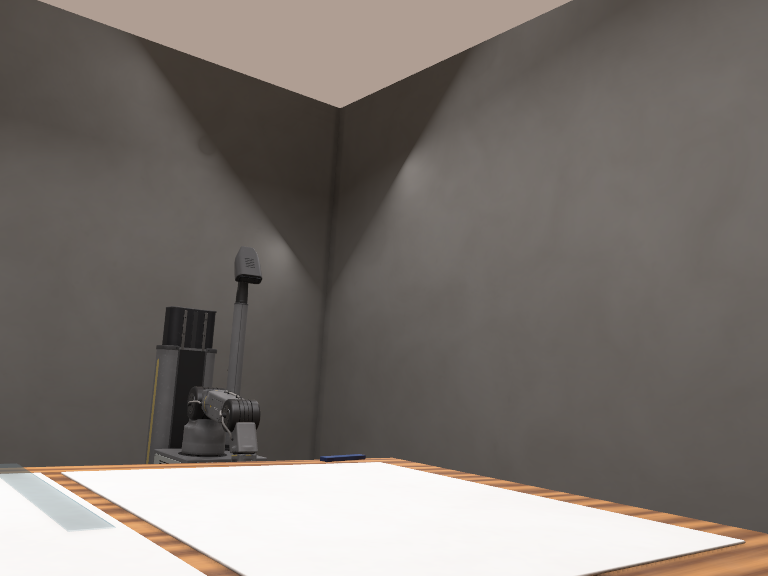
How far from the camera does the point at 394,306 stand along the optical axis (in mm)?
3519

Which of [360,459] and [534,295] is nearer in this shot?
[360,459]

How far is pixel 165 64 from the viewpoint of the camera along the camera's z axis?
137.93 inches

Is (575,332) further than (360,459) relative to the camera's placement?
Yes

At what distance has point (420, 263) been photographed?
3405mm

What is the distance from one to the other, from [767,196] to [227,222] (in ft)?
8.319

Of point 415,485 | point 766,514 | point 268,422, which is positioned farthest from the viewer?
point 268,422

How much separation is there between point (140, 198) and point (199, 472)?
2.471 metres

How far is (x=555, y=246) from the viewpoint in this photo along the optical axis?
276.8cm

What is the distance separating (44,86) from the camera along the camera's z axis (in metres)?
3.136

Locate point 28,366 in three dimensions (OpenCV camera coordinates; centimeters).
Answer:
(-156.3, 34.5, 302.1)

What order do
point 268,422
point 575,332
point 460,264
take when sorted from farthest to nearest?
point 268,422 → point 460,264 → point 575,332

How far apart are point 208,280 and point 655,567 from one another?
3.091 m

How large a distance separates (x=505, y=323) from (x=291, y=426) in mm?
1506

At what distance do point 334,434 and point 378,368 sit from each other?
0.512 metres

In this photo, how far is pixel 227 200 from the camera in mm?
3671

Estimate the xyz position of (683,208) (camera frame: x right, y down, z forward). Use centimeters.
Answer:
(102.9, -27.3, 236.1)

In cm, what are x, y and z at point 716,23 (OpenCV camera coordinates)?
(114.0, -90.7, 235.6)

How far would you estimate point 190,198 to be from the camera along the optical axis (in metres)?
3.541

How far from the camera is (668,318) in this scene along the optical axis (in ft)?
7.714

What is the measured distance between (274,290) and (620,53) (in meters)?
2.124

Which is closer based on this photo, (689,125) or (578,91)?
(689,125)

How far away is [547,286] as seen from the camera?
2.773 m
